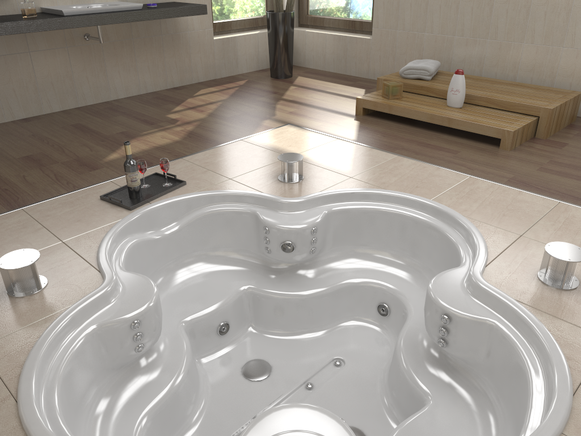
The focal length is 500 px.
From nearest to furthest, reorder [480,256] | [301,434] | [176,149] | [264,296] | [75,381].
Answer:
1. [301,434]
2. [75,381]
3. [480,256]
4. [264,296]
5. [176,149]

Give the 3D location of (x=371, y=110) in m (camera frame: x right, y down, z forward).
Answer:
(0.67, -0.88, 4.14)

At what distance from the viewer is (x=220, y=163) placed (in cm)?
317

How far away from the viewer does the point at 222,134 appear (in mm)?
3687

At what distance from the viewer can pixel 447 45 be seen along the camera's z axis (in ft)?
14.9

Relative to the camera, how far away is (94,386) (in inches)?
75.0

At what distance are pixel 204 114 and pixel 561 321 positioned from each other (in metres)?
3.13

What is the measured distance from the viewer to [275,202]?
2662 mm

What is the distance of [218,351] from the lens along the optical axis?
2566 mm

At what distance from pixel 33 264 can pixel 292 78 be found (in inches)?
153

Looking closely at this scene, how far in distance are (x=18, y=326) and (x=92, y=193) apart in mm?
1135

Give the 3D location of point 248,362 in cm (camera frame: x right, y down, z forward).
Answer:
(-21, 72, 250)

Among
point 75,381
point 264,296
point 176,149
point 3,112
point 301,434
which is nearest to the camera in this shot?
point 301,434

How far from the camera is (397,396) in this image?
220 centimetres

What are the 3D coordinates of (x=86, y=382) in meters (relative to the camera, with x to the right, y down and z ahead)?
(-0.75, 0.60, 1.85)

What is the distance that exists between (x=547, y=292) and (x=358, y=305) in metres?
1.04

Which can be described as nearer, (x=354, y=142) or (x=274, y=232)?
(x=274, y=232)

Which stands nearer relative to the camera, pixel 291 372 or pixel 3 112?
pixel 291 372

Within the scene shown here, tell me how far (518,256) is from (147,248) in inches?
68.9

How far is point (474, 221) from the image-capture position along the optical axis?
2.46m

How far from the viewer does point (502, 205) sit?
8.56ft

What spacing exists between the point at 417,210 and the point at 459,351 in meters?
0.88

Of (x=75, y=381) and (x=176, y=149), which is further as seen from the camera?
(x=176, y=149)
